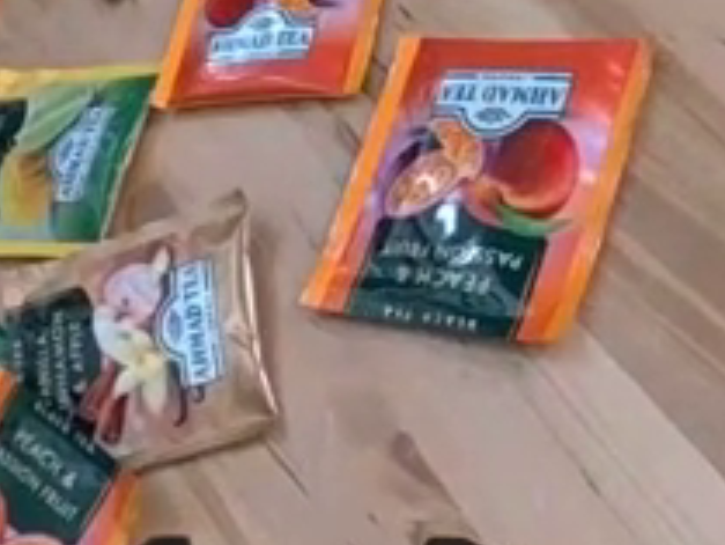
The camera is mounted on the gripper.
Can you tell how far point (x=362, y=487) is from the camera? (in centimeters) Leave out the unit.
25.0

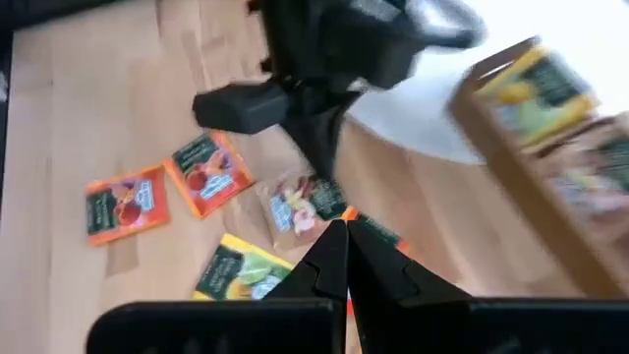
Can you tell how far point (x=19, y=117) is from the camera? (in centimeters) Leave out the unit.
36.5

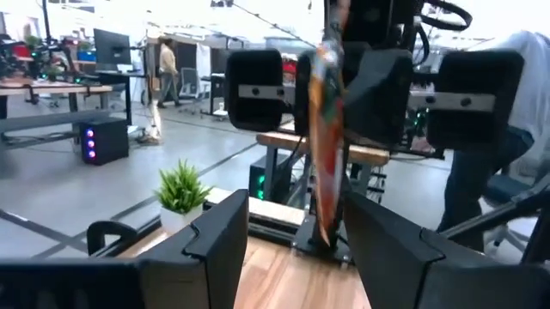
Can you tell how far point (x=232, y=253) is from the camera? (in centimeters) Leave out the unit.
7.8

